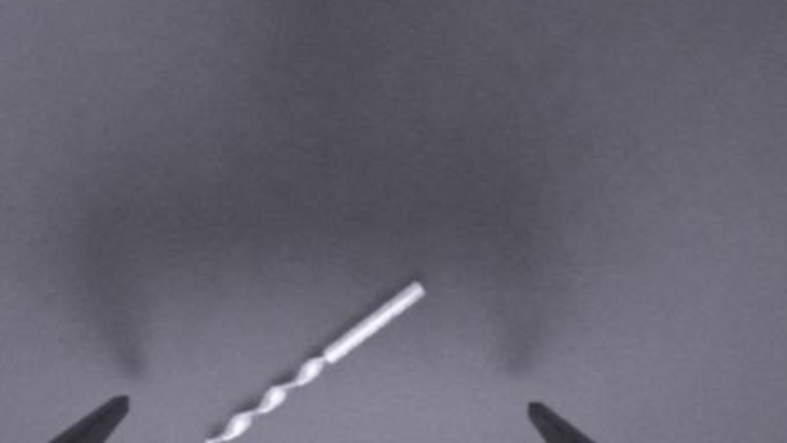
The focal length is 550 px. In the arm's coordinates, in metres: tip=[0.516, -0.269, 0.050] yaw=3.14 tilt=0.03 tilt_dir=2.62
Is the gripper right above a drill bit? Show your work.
Drill bit: pixel (327, 356)
Going straight down, the gripper lands at: (329, 384)
Offset right in the picture ≈ -0.001 m
Offset up in the picture ≈ 0.010 m
Picture right, in the arm's axes = (cos(yaw), sin(yaw)) = (cos(3.14), sin(3.14)) = (-1.000, 0.002)
Picture up, in the arm's axes = (-sin(yaw), cos(yaw)) = (-0.002, -1.000)
Move = offset right × picture right + offset up × picture up = -0.001 × (-1.000, 0.002) + 0.010 × (-0.002, -1.000) = (0.001, -0.010) m
Target = tip + move = (0.516, -0.269) + (0.001, -0.010) = (0.517, -0.279) m
Length of the move = √(0.001² + (-0.010)²) = 0.010 m
Lined up (within 0.02 m)? 0.010 < 0.02, so yes
